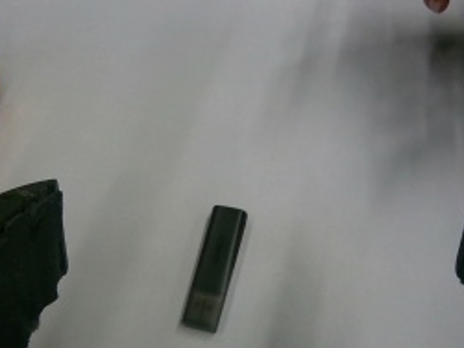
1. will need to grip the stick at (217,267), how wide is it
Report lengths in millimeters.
17
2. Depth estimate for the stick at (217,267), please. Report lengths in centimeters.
18.7
